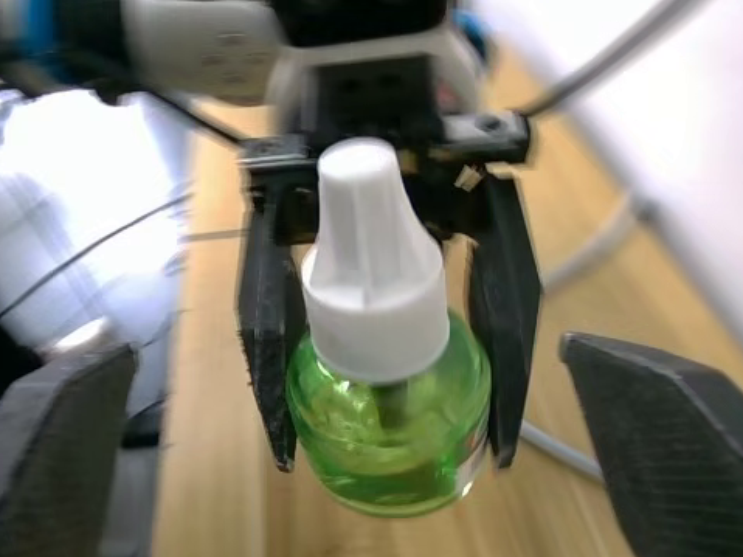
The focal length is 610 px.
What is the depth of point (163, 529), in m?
0.300
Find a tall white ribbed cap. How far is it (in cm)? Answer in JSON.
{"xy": [371, 270], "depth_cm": 9.9}
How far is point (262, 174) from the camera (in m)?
0.165
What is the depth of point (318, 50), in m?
0.156
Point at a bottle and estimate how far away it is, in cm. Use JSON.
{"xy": [388, 373], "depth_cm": 10.9}
